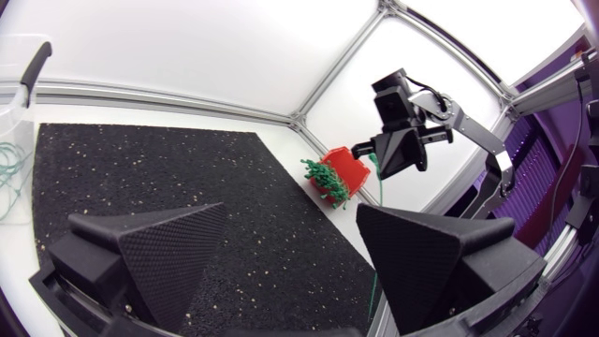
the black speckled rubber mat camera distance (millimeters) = 328
